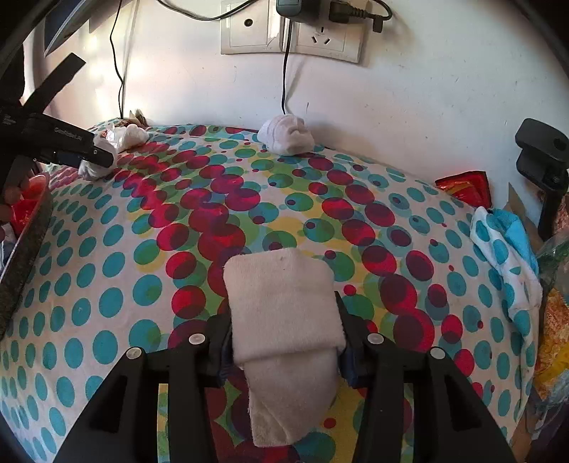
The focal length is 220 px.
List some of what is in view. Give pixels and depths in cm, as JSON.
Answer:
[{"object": "dotted tablecloth", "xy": [107, 303], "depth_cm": 11.7}, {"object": "folded white towel", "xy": [281, 306], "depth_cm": 8.4}]

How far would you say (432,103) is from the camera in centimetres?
16.1

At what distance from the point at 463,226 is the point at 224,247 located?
9.70 inches

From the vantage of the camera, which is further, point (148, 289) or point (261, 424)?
point (148, 289)

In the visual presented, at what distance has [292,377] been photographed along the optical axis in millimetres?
72

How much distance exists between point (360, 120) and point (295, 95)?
0.08 metres

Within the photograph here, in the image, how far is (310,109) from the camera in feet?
0.75

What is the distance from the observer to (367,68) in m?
0.17

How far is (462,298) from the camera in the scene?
13.1cm

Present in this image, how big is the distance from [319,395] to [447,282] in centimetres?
14.0

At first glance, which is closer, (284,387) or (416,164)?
(284,387)

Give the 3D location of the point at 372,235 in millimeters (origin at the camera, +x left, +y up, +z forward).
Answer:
(-72, 6, 168)

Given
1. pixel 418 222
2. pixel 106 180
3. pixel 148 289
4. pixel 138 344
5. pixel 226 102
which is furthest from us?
pixel 226 102

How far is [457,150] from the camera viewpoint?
182 millimetres

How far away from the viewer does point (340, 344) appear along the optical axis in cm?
7.8

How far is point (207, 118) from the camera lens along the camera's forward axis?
0.28 metres

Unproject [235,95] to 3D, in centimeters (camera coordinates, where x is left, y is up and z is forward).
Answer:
(6.5, 19.8, 24.2)

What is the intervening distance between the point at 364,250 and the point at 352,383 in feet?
0.36
